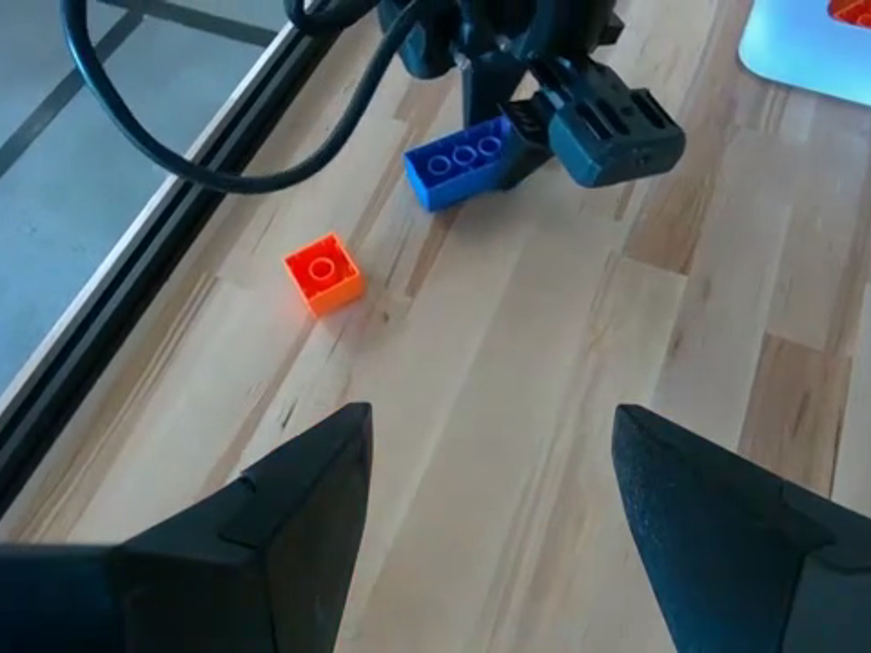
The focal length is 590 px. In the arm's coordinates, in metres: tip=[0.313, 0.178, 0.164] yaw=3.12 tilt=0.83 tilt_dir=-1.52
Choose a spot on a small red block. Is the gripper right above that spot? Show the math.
Small red block: pixel (323, 272)
Going straight down, the gripper lands at: (503, 553)
Gap right in the picture ≈ -0.091 m
Gap up in the picture ≈ 0.141 m
Picture right, in the arm's axes = (cos(yaw), sin(yaw)) = (cos(3.12), sin(3.12)) = (-1.000, 0.022)
Picture up, in the arm's axes = (-sin(yaw), cos(yaw)) = (-0.022, -1.000)
Move = gap right * picture right + gap up * picture up = -0.091 * (-1.000, 0.022) + 0.141 * (-0.022, -1.000) = (0.088, -0.143) m
Target = tip + move = (0.313, 0.178) + (0.088, -0.143) = (0.401, 0.035) m
Length of the move = sqrt(0.088^2 + (-0.143)^2) = 0.168 m
Lined up (within 0.02 m)? 0.168 >= 0.02, so no
